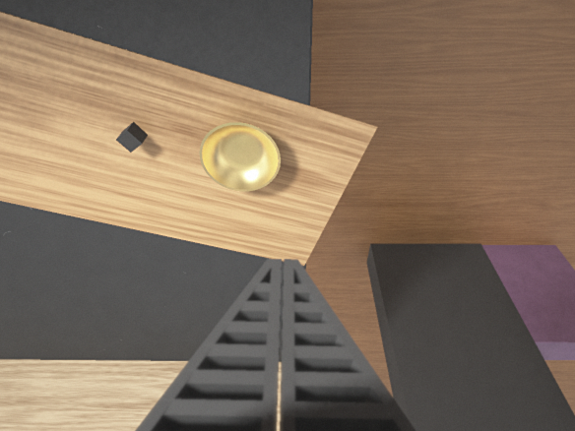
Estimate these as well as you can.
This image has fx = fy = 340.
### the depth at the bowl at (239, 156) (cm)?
41.8

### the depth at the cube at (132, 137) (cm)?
38.4

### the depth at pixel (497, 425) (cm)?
112.3

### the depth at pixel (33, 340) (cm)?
74.8

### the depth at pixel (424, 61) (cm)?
115.0

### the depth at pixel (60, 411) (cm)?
72.4

